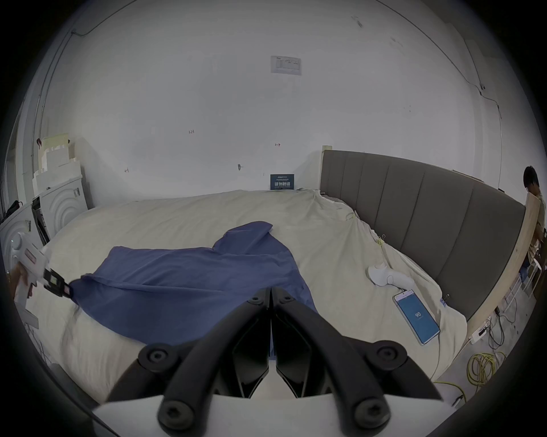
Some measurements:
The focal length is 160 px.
Question: How far does the point at column 294, row 165 sit from the point at column 403, row 237 (cm)? Answer in JSON.
Answer: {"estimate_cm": 90.1}

Question: How far does the point at column 198, row 116 sit from the point at column 176, row 197 (cm)? Answer in JSON.
Answer: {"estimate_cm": 62.9}

Question: How far does the point at column 379, row 322 sit from the point at column 173, row 111 (cm)? Answer in JSON.
Answer: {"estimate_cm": 148.3}

Question: depth check: the point at column 176, row 197 vs the point at column 379, row 322, which is farther
Answer in JSON.
Answer: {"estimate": "point at column 176, row 197"}

Question: What's the distance to the point at column 403, row 237 from the camera position (cm)? Answer in JSON.
Answer: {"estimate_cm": 39.9}

Question: i need the depth for the point at column 377, row 331
Measure in cm. Answer in JSON.
Answer: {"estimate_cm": 22.6}

Question: How far back from the lens is the point at column 198, row 116 (cm)? Answer in JSON.
Answer: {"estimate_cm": 89.5}

